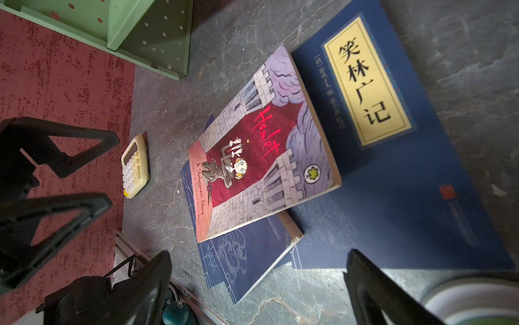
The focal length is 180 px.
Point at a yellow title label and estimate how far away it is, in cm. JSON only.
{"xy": [375, 109], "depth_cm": 13.4}
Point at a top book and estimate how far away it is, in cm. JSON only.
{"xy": [262, 161], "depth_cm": 17.0}
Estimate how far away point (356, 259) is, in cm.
8.9
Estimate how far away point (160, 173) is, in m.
0.412
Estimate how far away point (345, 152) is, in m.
0.146
